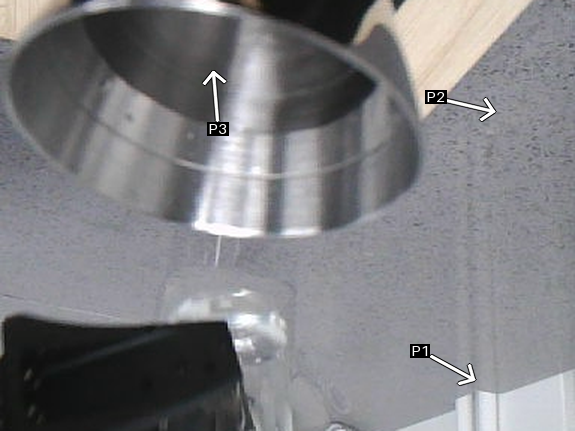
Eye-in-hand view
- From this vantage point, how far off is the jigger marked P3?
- 0.105 meters
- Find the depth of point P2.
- 0.380 meters
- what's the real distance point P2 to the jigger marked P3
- 0.299 meters
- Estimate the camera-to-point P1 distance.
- 0.816 meters
